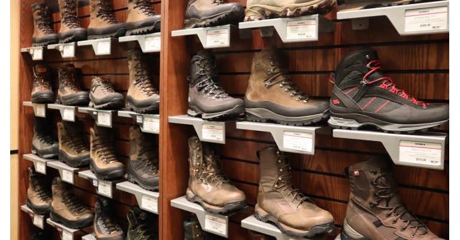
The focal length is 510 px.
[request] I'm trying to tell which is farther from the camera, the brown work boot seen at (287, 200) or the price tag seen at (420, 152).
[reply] the brown work boot
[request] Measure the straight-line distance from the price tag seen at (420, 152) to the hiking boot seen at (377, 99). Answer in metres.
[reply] 0.168 m
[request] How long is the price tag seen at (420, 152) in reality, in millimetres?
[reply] 94 mm
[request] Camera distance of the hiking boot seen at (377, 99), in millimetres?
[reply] 1240 mm
